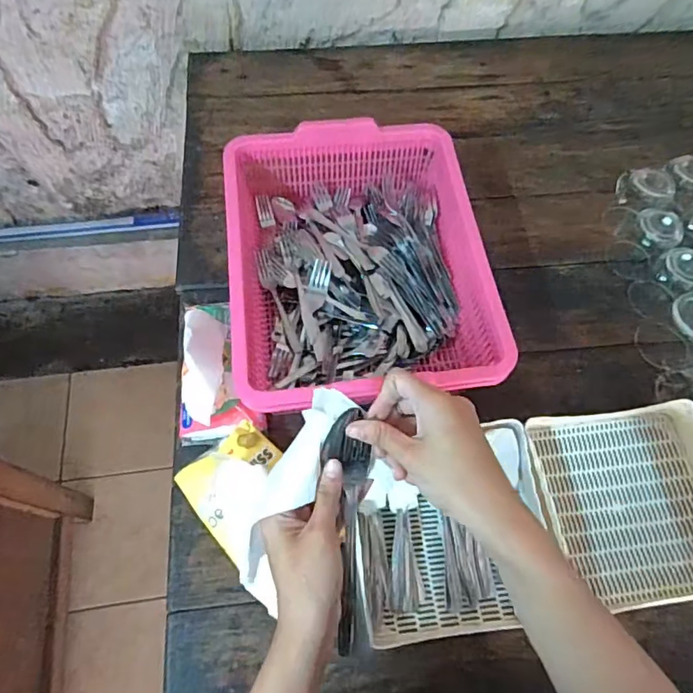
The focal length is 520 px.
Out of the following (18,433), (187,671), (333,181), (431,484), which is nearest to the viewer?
(431,484)

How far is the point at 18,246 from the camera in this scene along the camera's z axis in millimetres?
1357

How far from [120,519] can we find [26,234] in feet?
2.537

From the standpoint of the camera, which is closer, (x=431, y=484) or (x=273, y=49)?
(x=431, y=484)

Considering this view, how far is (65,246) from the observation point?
1.396 m

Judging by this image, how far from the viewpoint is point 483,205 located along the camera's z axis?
2.722 feet

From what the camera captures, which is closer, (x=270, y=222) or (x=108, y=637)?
(x=270, y=222)

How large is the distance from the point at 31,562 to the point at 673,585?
1.054 m

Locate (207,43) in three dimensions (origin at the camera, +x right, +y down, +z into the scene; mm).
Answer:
(-265, -577, 992)

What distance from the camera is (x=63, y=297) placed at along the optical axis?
151.2 centimetres

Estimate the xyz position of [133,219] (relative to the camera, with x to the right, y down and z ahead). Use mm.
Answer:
(-583, -346, 1426)

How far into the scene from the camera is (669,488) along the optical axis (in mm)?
617

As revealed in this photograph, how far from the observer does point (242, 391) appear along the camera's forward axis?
56.1cm

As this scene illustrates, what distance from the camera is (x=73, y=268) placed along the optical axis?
145.3 centimetres

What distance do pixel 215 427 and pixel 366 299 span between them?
24.9 centimetres

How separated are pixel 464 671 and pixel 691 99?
1.089m

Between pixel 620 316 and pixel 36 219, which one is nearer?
pixel 620 316

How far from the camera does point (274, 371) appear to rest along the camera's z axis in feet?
2.140

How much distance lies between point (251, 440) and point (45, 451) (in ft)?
3.288

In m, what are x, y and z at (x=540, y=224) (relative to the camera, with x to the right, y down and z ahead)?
(0.296, -0.186, 0.795)

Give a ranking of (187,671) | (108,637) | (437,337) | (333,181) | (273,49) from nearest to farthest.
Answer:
(187,671) < (437,337) < (333,181) < (273,49) < (108,637)

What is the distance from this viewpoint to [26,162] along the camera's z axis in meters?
1.213

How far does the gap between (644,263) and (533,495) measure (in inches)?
15.92
